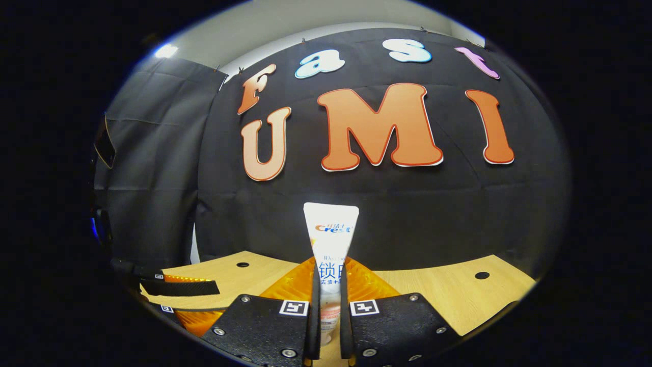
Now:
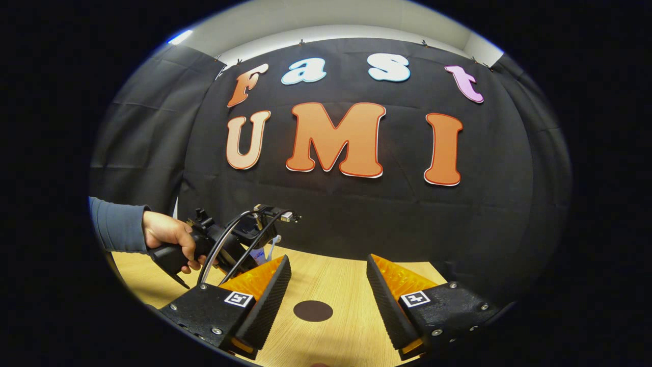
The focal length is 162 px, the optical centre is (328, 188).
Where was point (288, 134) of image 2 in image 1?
[317, 129]
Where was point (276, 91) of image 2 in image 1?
[291, 87]
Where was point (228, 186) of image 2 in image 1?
[252, 203]
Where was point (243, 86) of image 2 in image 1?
[251, 90]
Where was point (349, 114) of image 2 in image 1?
[388, 97]
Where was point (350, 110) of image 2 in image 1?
[387, 92]
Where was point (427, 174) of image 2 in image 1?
[486, 153]
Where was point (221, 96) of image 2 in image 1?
[229, 105]
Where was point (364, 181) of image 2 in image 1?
[422, 172]
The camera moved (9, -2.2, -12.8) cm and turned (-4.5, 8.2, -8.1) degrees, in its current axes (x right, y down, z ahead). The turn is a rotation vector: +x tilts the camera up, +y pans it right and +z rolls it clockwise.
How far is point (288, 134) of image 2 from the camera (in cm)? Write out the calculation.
Match in image 1: (317, 129)
Lens distortion: too large to triangulate
Depth by eye ≈ 59.0 cm
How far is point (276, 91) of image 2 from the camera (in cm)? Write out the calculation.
Match in image 1: (291, 87)
Lens distortion: too large to triangulate
Depth by eye ≈ 59.7 cm
